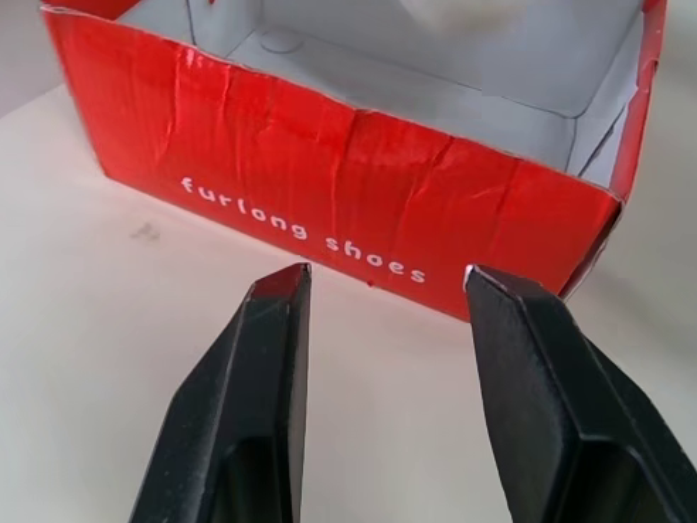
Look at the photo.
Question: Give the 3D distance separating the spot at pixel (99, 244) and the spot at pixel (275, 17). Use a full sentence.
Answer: The real-world distance between the spot at pixel (99, 244) and the spot at pixel (275, 17) is approximately 17.1 cm.

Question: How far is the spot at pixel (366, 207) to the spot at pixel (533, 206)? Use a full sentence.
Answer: The Euclidean distance from the spot at pixel (366, 207) to the spot at pixel (533, 206) measures 5.4 cm.

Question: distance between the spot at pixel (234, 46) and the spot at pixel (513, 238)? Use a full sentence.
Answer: The spot at pixel (234, 46) and the spot at pixel (513, 238) are 20.3 cm apart.

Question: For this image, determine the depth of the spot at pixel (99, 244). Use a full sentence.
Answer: The spot at pixel (99, 244) sits 22.6 cm from the camera.

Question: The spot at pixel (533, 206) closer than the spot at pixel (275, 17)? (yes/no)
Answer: yes

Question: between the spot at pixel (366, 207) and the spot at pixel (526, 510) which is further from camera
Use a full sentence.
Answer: From the camera's viewpoint, the farther of the spot at pixel (366, 207) and the spot at pixel (526, 510) is the spot at pixel (366, 207).

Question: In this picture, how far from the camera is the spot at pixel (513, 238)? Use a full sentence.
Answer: Seen from the camera, the spot at pixel (513, 238) lies at a depth of 17.2 cm.

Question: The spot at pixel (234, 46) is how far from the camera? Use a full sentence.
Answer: As far as I can tell, the spot at pixel (234, 46) is 30.1 cm from the camera.

